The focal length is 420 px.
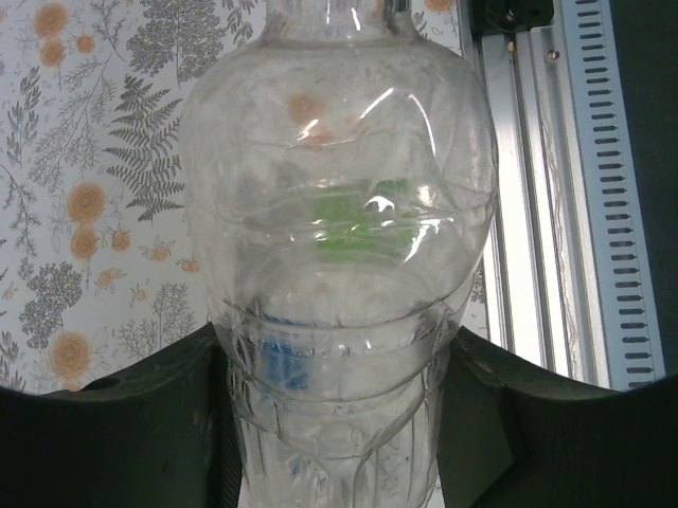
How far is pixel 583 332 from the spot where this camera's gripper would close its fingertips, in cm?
27.2

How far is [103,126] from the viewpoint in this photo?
1.371 feet

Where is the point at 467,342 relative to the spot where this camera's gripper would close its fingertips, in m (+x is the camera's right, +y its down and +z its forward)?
(0.031, 0.003, -0.047)

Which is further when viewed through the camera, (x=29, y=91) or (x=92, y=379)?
(x=29, y=91)

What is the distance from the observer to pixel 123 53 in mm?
428

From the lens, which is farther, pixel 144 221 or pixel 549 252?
pixel 144 221

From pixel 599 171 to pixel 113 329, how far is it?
17.81 inches

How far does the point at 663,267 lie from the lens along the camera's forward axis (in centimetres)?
32.9

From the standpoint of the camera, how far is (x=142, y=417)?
0.205 feet

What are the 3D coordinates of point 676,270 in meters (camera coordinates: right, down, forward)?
(0.272, 0.012, 0.328)

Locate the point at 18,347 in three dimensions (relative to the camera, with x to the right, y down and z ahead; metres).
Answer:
(-0.304, 0.089, 0.394)

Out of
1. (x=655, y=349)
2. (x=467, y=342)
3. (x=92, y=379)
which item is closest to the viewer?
(x=467, y=342)

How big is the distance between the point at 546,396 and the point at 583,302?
321 mm

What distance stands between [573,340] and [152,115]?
17.17 inches

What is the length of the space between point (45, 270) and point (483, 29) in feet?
1.56

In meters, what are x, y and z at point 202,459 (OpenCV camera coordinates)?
(-0.028, 0.043, 0.087)

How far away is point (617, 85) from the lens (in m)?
0.35

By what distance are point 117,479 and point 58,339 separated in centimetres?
40.5

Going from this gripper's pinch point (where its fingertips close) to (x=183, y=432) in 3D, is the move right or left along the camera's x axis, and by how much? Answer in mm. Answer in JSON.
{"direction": "left", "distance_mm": 30}

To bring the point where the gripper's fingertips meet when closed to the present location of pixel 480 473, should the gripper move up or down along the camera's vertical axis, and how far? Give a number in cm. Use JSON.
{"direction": "down", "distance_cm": 2.1}

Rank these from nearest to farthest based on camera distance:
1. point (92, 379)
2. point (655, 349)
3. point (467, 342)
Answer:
1. point (467, 342)
2. point (655, 349)
3. point (92, 379)

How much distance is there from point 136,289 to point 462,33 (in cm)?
38.6

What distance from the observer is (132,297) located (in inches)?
15.20

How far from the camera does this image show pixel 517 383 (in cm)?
7.4

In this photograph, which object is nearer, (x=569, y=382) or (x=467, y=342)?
(x=569, y=382)

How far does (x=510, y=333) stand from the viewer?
1.108 feet

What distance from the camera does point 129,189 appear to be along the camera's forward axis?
40.3 cm
